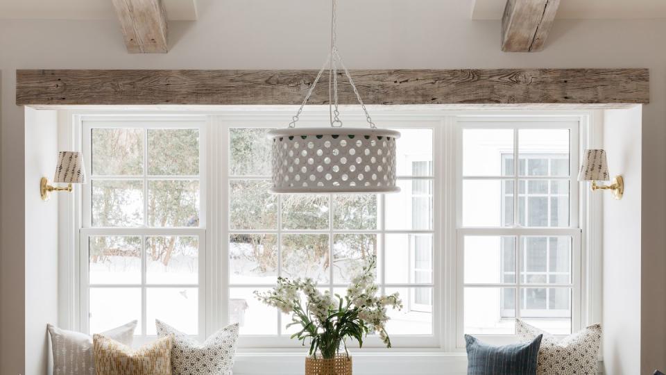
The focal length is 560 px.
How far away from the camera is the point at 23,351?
2922 millimetres

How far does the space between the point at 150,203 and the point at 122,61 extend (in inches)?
37.7

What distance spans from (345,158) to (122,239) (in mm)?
2354

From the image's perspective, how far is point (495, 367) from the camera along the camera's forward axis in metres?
3.08

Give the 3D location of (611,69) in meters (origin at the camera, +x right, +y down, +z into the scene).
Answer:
(1.47, -0.62, 2.93)

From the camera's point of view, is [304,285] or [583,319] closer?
[304,285]

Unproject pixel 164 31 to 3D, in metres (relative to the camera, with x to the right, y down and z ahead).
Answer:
(-0.87, -0.80, 2.87)

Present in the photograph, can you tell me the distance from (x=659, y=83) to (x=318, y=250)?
214 centimetres

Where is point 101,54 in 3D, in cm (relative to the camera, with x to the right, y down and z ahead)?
(-122, -70, 294)

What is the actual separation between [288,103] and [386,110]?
2.22ft

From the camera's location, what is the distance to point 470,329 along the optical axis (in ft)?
11.7

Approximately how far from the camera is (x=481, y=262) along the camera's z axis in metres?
3.55

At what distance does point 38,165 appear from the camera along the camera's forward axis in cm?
307

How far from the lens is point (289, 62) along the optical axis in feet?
9.72

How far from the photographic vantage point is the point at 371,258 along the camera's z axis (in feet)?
10.0

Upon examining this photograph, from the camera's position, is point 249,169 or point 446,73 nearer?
point 446,73

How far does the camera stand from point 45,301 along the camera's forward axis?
3.17 m

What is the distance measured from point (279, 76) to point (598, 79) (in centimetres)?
167

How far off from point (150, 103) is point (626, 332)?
2.88 metres

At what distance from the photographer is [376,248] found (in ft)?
11.6

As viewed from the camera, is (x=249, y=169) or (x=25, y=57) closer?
(x=25, y=57)
